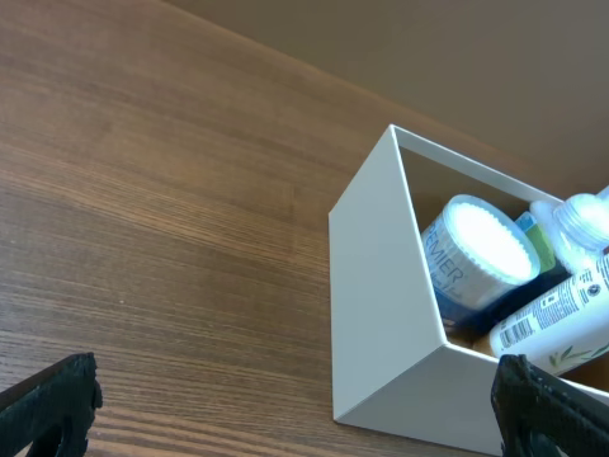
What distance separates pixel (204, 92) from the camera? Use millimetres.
420 millimetres
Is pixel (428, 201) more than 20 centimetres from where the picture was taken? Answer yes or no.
yes
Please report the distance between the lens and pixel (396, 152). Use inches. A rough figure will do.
11 inches
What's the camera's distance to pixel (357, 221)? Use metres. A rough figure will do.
0.31 metres
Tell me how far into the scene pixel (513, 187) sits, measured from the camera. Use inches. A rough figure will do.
13 inches
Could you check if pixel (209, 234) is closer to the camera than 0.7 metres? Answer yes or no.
yes
